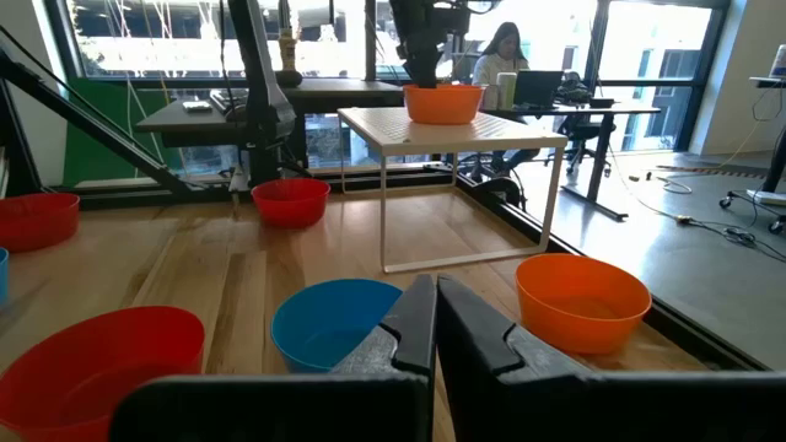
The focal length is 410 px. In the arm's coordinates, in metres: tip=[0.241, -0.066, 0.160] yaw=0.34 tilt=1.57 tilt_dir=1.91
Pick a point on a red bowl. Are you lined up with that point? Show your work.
Red bowl: pixel (102, 364)
Going straight down, the gripper lands: below the picture
Error right in the picture ≈ -0.247 m
Error up in the picture ≈ 0.163 m
Picture right, in the arm's axes = (cos(yaw), sin(yaw)) = (cos(0.34), sin(0.34)) = (0.943, 0.333)
Picture up, in the arm's axes = (-sin(yaw), cos(yaw)) = (-0.333, 0.943)
Move = error right · picture right + error up · picture up = -0.247 · (0.943, 0.333) + 0.163 · (-0.333, 0.943) = (-0.287, 0.071) m
Goal = tip + move = (0.241, -0.066) + (-0.287, 0.071) = (-0.046, 0.005) m
Length of the move = √((-0.287)² + 0.071²) = 0.296 m
Lined up (within 0.02 m)? 0.296 ≥ 0.02, so no
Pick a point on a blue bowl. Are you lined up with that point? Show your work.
Blue bowl: pixel (334, 322)
Going straight down, the gripper lands: below the picture
Error right in the picture ≈ -0.072 m
Error up in the picture ≈ 0.224 m
Picture right, in the arm's axes = (cos(yaw), sin(yaw)) = (cos(0.34), sin(0.34)) = (0.943, 0.333)
Picture up, in the arm's axes = (-sin(yaw), cos(yaw)) = (-0.333, 0.943)
Move = error right · picture right + error up · picture up = -0.072 · (0.943, 0.333) + 0.224 · (-0.333, 0.943) = (-0.142, 0.187) m
Goal = tip + move = (0.241, -0.066) + (-0.142, 0.187) = (0.099, 0.121) m
Length of the move = √((-0.142)² + 0.187²) = 0.235 m
Lined up (within 0.02 m)? 0.235 ≥ 0.02, so no
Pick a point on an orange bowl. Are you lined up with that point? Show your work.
Orange bowl: pixel (580, 298)
Going straight down, the gripper lands: below the picture
Error right in the picture ≈ 0.173 m
Error up in the picture ≈ 0.273 m
Picture right, in the arm's axes = (cos(yaw), sin(yaw)) = (cos(0.34), sin(0.34)) = (0.943, 0.333)
Picture up, in the arm's axes = (-sin(yaw), cos(yaw)) = (-0.333, 0.943)
Move = error right · picture right + error up · picture up = 0.173 · (0.943, 0.333) + 0.273 · (-0.333, 0.943) = (0.072, 0.315) m
Goal = tip + move = (0.241, -0.066) + (0.072, 0.315) = (0.313, 0.249) m
Length of the move = √(0.072² + 0.315²) = 0.323 m
Lined up (within 0.02 m)? 0.323 ≥ 0.02, so no
